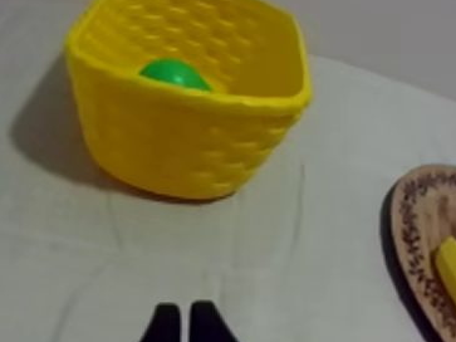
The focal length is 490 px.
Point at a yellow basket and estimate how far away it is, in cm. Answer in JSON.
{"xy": [181, 140], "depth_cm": 34.5}
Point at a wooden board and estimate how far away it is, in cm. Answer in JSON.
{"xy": [439, 193], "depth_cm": 49.6}
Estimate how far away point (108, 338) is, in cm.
30.5
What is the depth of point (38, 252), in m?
0.341
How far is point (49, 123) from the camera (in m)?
0.446
